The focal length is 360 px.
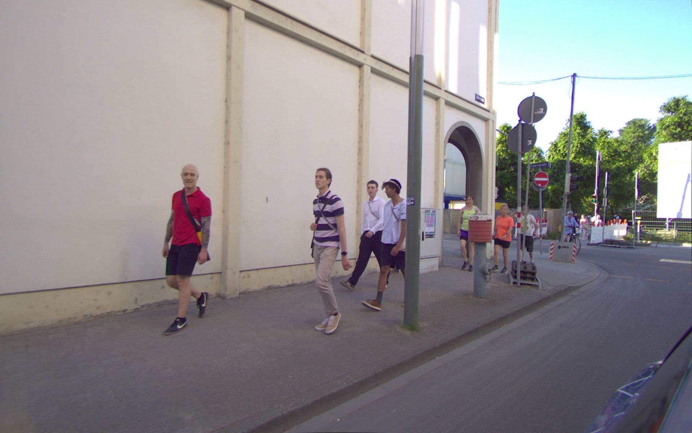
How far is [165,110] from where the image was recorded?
467 centimetres

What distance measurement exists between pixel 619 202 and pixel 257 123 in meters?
47.2

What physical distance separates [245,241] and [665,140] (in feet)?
98.6

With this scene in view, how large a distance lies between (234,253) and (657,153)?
34.4m

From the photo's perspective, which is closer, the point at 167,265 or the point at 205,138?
the point at 167,265

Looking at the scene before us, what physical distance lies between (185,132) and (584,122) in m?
36.1

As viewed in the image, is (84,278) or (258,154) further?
(258,154)

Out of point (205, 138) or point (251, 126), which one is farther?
point (251, 126)

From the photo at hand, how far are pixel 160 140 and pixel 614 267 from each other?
39.8 feet

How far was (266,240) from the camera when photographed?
18.7 feet

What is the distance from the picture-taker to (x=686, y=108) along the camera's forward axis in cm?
2681

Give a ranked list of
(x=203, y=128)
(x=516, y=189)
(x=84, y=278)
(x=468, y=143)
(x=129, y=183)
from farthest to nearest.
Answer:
(x=516, y=189) > (x=468, y=143) > (x=203, y=128) > (x=129, y=183) > (x=84, y=278)

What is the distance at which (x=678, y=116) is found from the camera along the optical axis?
26613 millimetres

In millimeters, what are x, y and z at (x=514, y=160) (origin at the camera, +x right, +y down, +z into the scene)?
(17801, -5176, 36695)

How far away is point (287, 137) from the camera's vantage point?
598 cm

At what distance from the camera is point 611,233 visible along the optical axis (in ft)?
73.3

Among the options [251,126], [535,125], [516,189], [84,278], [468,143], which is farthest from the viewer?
[516,189]

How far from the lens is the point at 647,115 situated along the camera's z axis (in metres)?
64.0

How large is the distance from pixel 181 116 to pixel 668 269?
13.0 m

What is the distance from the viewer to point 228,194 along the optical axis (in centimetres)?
519

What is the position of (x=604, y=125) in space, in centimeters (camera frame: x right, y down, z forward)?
(2681, -851, 3637)

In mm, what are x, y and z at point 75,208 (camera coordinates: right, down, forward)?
(-2988, -41, 4017)

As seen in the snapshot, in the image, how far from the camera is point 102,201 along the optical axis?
418 cm
